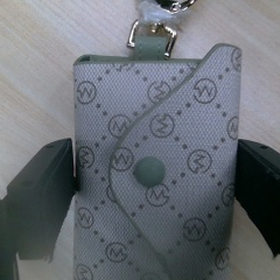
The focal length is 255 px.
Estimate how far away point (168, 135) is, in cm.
8.9
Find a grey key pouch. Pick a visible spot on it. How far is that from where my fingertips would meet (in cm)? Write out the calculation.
Where the fingertips would meet: at (150, 154), depth ≈ 11.2 cm
Grey key pouch: at (158, 174), depth ≈ 8.8 cm
Ahead = object depth - fingertip depth = 8.8 - 11.2 = -2.4 cm
Right of the fingertips ≈ 0.1 cm
Down from the fingertips ≈ 0.5 cm
Straight-line distance = sqrt(ahead^2 + right^2 + down^2) = sqrt((-2.4)^2 + 0.1^2 + 0.5^2) = 2.5 cm
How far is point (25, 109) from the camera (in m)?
0.119
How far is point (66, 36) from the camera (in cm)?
11.4
